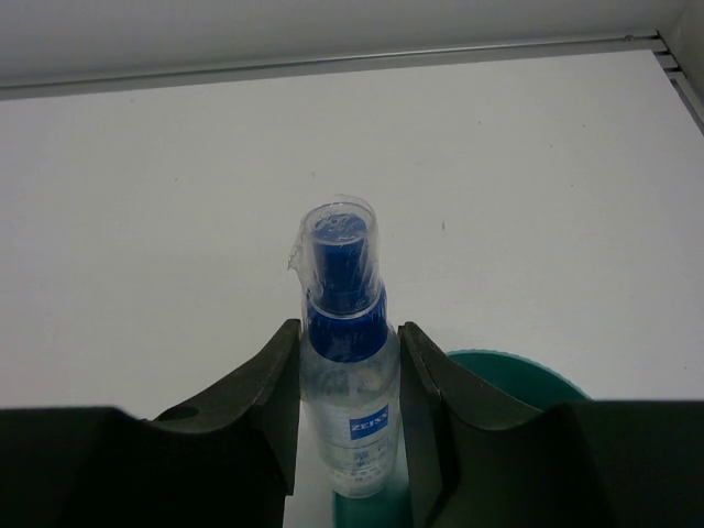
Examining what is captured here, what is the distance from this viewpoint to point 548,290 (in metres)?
0.350

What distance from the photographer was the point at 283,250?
1.236 feet

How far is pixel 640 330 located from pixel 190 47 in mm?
558

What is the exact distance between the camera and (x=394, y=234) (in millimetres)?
380

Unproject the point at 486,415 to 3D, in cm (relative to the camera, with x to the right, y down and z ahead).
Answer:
(2.1, 2.4, 7.1)

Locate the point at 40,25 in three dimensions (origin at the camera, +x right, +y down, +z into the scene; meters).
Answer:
(-0.360, -0.274, 0.483)

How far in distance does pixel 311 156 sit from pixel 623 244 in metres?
0.294

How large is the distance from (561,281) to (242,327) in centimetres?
26.1

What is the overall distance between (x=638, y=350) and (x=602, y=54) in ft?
1.152

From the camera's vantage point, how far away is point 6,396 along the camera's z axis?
0.324 metres

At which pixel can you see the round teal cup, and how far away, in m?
[517,369], 0.236 m

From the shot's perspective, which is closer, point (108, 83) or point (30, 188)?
point (30, 188)

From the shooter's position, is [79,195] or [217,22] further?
[217,22]

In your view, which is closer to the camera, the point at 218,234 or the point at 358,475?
the point at 358,475

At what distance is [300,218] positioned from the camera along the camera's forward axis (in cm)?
39.2

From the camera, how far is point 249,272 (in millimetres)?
368

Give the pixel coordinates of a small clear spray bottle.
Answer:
(341, 248)

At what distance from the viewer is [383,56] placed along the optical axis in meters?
0.520

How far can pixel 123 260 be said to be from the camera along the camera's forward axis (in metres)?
0.378
